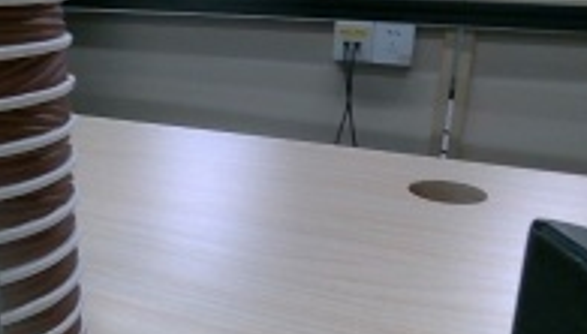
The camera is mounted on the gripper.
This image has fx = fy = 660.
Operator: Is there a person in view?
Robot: No, nobody is visible.
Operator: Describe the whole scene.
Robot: A pale wood-grain desktop with a round hole near its back edge fills most of the view. Behind it is a grey wall with two mounted outlet plates and dark cables hanging from one of them. A brown, ridged object with white coils stands at the left edge, and part of a black object shows at the lower right.
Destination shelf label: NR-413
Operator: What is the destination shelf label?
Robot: NR-413
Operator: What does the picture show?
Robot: A light wood-look desk against a grey wall, with a brown object wrapped in white coils on the left and a dark object at the lower right.
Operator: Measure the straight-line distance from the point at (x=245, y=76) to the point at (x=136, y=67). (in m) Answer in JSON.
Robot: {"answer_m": 0.31}
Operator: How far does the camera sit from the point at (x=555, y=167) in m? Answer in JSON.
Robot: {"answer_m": 1.46}
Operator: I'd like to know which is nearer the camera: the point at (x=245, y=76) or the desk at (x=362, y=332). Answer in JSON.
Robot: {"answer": "desk at (x=362, y=332)"}
